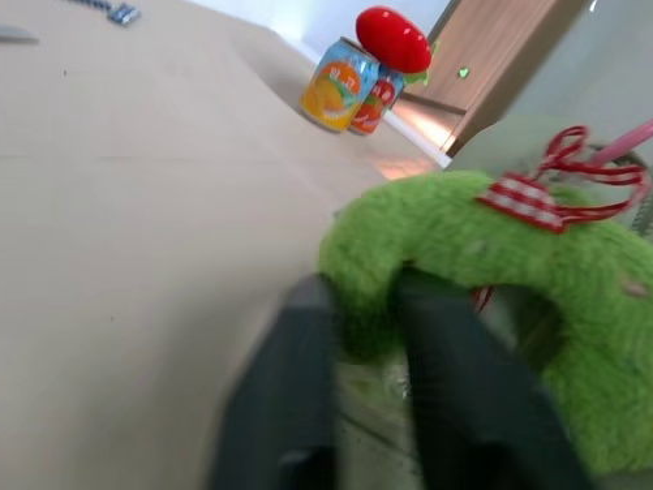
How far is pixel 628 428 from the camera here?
91 millimetres

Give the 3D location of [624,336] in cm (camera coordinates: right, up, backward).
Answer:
(5.3, -1.7, -9.1)

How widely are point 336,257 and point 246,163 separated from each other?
29.7 cm

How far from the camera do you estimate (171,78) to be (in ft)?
1.420

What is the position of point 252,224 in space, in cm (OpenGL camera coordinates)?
(-4.6, 1.2, -31.6)

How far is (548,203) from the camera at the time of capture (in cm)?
9.7

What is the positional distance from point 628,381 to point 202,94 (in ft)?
1.373

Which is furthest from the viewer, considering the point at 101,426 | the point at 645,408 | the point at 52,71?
the point at 52,71

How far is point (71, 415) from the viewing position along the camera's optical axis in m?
0.161

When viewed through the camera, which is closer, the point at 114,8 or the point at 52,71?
the point at 52,71

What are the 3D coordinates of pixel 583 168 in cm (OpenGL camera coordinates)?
(5.7, 1.7, -11.4)

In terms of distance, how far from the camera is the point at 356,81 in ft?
1.749

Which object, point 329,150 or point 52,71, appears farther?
point 329,150

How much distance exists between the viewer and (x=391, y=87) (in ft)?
1.928

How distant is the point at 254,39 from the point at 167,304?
1.904ft

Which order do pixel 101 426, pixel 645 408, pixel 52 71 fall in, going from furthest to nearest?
1. pixel 52 71
2. pixel 101 426
3. pixel 645 408

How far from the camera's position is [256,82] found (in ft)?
1.819

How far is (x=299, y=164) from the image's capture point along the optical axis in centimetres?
43.4

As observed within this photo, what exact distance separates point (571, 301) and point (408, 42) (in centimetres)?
50.4

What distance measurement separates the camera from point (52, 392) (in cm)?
16.4

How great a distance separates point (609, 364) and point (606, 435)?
0.013 meters

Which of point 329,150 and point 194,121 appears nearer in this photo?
point 194,121

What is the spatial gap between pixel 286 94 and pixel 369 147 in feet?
0.368
